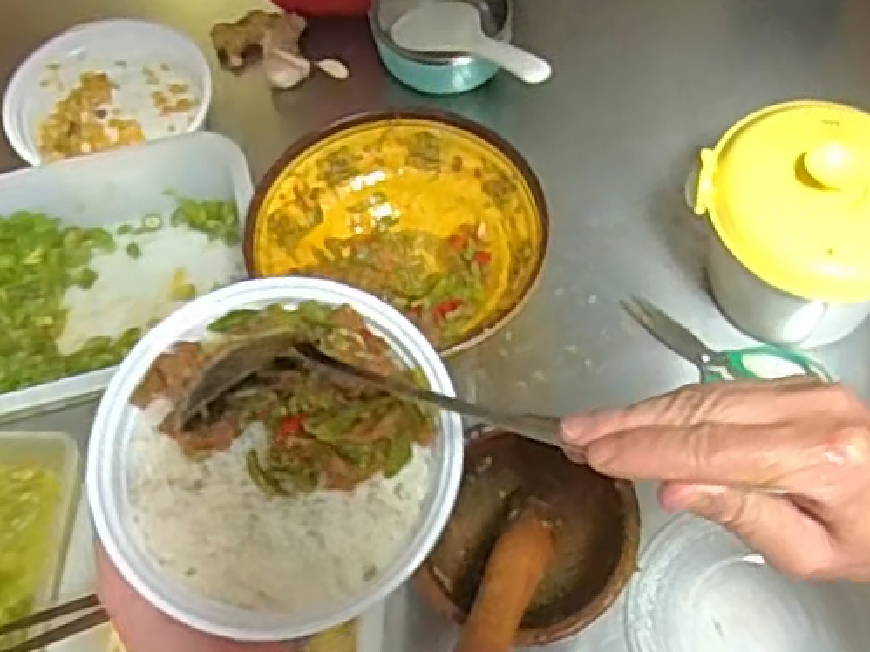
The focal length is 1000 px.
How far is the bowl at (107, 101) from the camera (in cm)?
89.1
